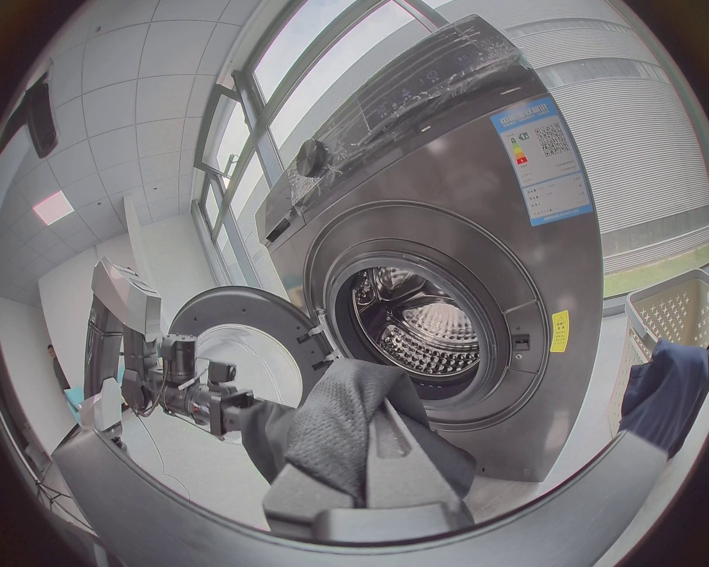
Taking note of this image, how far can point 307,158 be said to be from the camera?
0.828ft

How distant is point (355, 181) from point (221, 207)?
299.7cm

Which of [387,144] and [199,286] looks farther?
[199,286]

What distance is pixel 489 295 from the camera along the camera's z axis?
196mm

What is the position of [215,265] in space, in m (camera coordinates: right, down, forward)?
(-2.505, -0.315, 2.968)

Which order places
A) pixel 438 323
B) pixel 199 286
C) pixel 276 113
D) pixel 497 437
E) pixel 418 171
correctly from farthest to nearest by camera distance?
pixel 199 286 > pixel 276 113 > pixel 438 323 > pixel 497 437 > pixel 418 171

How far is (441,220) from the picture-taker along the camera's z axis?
19.5 cm

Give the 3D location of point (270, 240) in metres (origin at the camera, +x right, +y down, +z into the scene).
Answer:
(-0.203, -0.104, 0.434)

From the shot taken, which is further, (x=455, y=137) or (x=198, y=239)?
(x=198, y=239)

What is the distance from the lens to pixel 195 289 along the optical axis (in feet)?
8.816

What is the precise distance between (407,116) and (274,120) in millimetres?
1799

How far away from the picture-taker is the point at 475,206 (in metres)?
0.164

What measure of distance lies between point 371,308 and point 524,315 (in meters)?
0.509

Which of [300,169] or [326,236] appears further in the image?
[326,236]

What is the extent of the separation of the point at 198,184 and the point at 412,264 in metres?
3.951

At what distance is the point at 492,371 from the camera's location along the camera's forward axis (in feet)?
0.713

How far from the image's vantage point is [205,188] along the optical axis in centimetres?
258.0

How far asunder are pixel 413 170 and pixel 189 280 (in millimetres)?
3773

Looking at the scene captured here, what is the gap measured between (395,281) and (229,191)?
2.554 m

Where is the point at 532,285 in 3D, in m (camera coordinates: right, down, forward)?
(0.182, 0.002, 0.154)

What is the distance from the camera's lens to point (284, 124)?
3.975 feet

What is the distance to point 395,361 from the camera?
45.9 cm

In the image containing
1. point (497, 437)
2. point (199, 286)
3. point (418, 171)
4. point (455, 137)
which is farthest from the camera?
point (199, 286)
